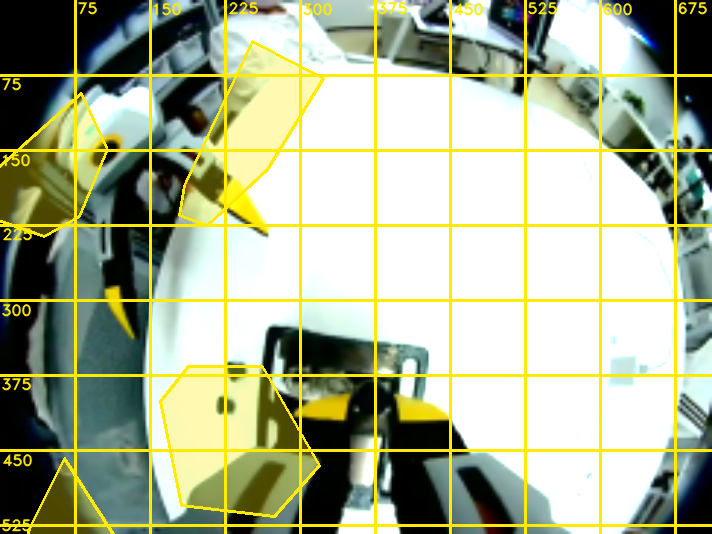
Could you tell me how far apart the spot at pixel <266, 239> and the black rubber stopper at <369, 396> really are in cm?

About 17.3 cm

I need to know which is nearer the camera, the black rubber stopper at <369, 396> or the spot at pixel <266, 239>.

The black rubber stopper at <369, 396>

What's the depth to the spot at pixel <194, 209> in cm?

About 22.9 cm

